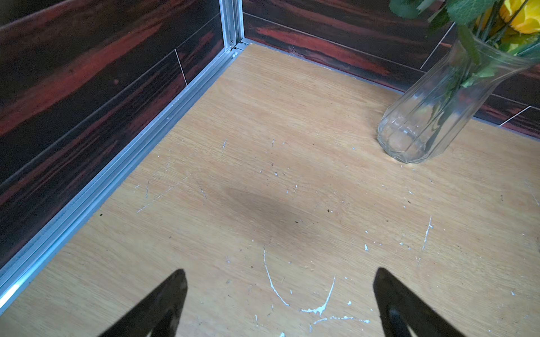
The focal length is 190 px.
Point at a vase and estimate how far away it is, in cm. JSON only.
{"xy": [450, 94], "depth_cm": 23.7}
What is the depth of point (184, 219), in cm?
25.9
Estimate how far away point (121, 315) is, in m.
0.205
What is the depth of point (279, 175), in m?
0.306
